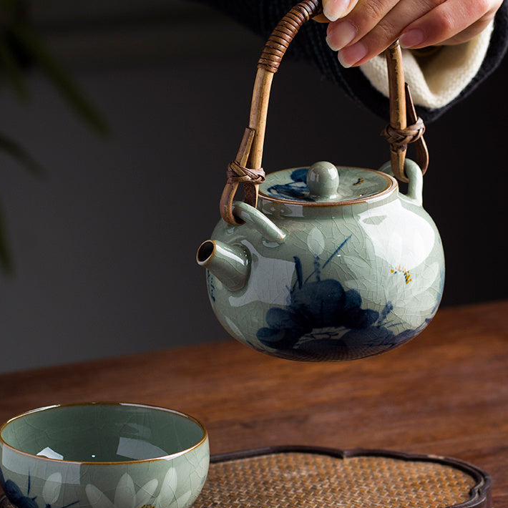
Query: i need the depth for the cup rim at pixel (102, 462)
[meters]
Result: Approximately 0.521 m.
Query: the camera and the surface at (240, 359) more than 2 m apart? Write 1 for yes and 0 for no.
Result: 0
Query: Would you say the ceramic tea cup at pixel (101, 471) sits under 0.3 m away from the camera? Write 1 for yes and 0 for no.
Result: 0
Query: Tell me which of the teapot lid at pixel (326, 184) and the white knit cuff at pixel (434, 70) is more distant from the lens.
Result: The white knit cuff is more distant.
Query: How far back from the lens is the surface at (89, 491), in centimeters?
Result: Its depth is about 51.7 cm.
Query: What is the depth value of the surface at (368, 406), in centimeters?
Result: Around 70.9 cm.
